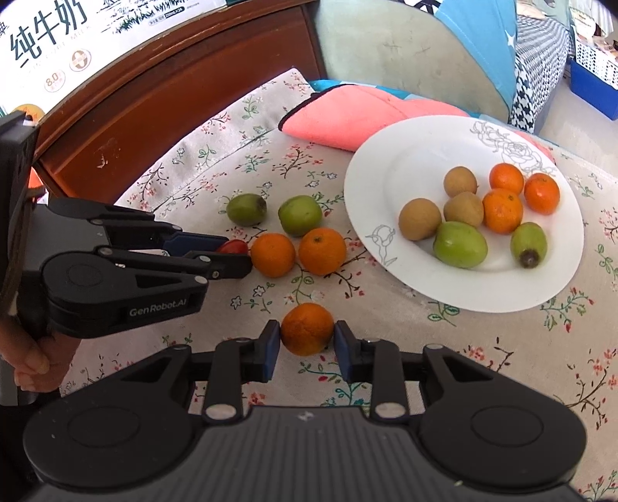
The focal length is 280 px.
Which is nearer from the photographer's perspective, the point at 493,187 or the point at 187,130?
the point at 493,187

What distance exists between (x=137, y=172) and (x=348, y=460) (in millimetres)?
383

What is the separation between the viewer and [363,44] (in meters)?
0.344

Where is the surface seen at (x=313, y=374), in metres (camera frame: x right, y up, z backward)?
(0.005, -0.068, -0.161)

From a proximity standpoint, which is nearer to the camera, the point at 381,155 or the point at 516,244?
the point at 516,244

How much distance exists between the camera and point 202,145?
1.090ft

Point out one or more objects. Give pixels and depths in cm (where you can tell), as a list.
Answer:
- orange (307, 328): 13.6 cm
- milk carton box (58, 42)
- white plate (386, 170): 22.8 cm

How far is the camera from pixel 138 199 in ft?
0.987

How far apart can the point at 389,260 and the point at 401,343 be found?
0.172ft

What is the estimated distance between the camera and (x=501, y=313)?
14.7 cm

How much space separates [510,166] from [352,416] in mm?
214

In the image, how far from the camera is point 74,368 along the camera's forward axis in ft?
0.667

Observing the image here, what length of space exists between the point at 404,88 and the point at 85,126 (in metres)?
0.437

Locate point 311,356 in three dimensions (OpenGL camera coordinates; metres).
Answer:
(0.004, -0.059, -0.168)

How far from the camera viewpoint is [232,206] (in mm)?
235

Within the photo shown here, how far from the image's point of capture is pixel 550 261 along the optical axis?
14.4 cm

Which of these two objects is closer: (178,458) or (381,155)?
(178,458)

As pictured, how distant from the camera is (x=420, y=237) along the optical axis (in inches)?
6.94
